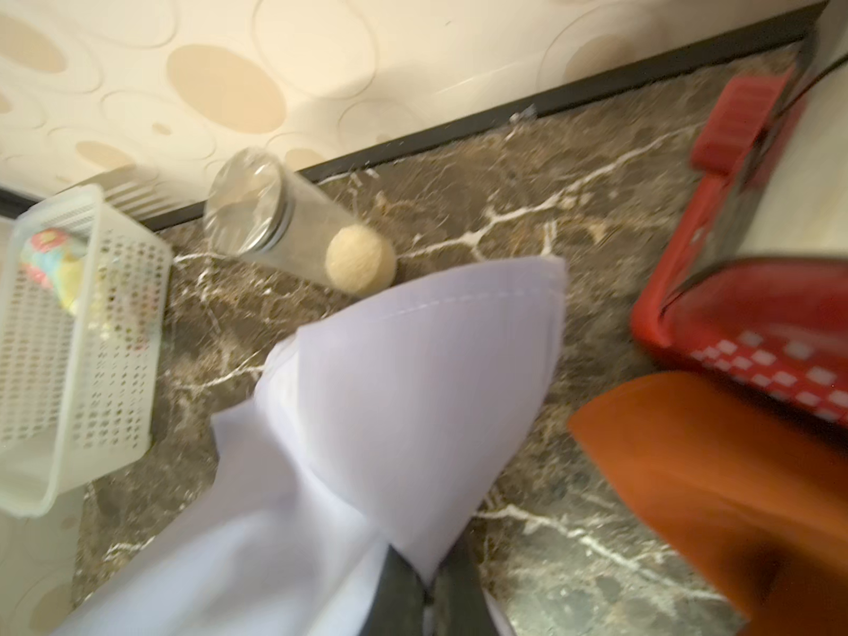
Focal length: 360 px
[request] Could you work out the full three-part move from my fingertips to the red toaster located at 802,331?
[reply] 11.4cm right, then 3.5cm up, then 3.4cm forward
